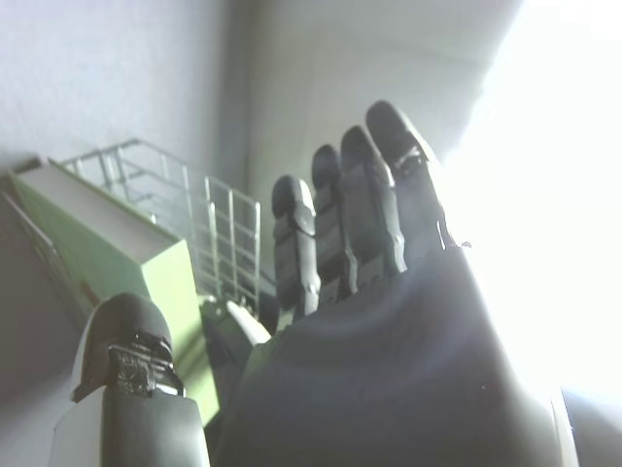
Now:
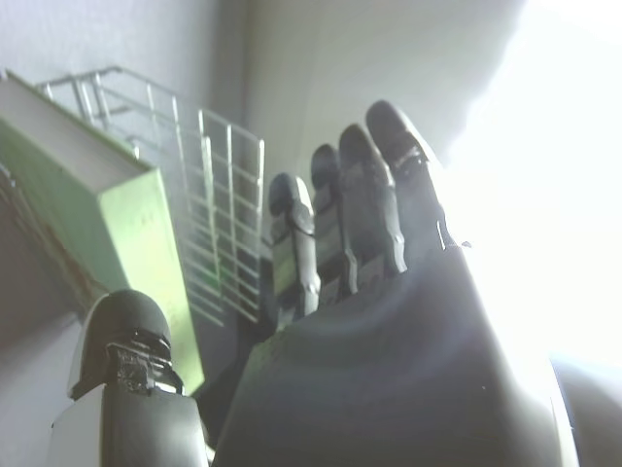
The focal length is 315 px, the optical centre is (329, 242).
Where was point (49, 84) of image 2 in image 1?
[79, 158]
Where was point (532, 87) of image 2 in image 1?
[499, 139]
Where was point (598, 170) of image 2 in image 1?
[568, 209]
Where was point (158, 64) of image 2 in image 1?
[171, 133]
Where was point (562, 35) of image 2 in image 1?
[521, 95]
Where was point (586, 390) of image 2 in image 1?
[589, 419]
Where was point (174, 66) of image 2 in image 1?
[184, 134]
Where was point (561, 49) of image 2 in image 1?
[522, 106]
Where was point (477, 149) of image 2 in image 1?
[456, 193]
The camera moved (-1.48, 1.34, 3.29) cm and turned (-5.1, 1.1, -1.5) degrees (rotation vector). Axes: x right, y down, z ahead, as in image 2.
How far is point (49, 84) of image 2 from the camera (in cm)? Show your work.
Same point in image 1: (79, 158)
Lens distortion: too large to triangulate
Estimated depth ~ 21.5 cm
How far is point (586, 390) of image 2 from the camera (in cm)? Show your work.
Same point in image 1: (589, 419)
Lens distortion: small
Without the rotation = (589, 419) rotated by (5.1, -1.1, 1.5) degrees = (564, 388)
Disparity in x = 564 - 586 = -22 px
Pixels from centre = 564 - 329 = 235 px
Depth = (focal length * move right - pixels from centre * move ahead) / disparity = (315 * (-1.48) - 235 * 3.29) / (-22) = (-466.2 - 773.15) / (-22) = -1239.35 / (-22) = 56.3 cm
